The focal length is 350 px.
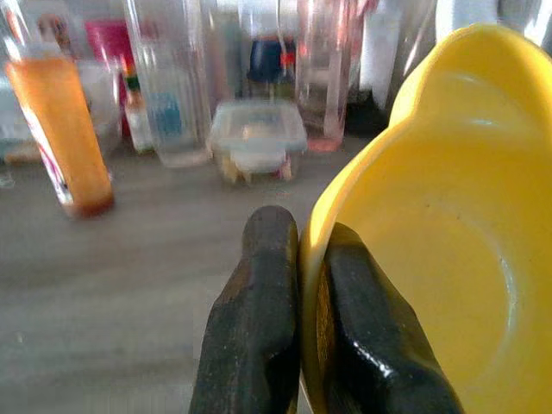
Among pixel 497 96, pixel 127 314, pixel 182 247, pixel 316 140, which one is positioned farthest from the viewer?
pixel 316 140

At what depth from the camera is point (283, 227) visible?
0.08 metres

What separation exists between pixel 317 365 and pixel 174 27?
0.42 meters

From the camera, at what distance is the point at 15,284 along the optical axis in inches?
11.21

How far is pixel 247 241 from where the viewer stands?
7.8 cm

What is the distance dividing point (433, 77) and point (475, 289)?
0.08m

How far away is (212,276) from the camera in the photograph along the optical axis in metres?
0.29

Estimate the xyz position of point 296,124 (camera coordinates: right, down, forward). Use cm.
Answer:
(2.6, -9.9, 42.2)

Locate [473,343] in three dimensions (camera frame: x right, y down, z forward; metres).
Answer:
(0.074, 0.051, 0.128)

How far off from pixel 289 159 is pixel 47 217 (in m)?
0.27

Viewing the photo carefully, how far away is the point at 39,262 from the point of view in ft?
1.00

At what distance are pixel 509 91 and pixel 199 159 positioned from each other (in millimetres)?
398

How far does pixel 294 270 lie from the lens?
6.8cm

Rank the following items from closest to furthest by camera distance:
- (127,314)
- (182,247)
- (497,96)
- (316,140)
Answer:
(497,96) → (127,314) → (182,247) → (316,140)

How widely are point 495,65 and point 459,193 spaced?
1.74 inches

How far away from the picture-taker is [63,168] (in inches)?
12.98

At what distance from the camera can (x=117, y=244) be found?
32.7 centimetres

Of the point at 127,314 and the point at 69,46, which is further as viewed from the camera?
the point at 69,46

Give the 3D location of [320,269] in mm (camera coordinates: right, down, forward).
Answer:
(9, 13, 70)

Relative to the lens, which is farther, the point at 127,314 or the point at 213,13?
the point at 213,13

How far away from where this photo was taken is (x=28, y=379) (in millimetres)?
216

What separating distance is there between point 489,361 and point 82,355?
23.2 cm

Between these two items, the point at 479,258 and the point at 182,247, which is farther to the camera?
the point at 182,247
